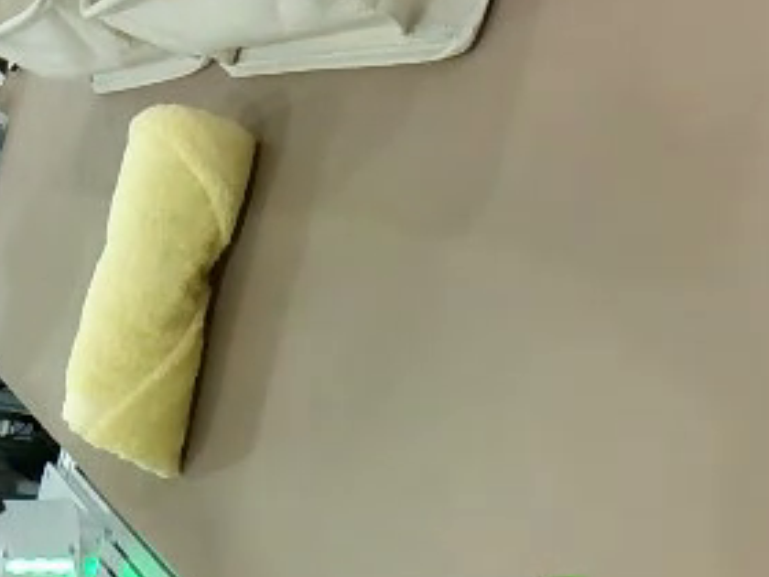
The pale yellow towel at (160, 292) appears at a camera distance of 59 centimetres.
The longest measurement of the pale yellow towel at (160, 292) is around 21 centimetres.
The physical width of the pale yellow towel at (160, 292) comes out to 7 centimetres.
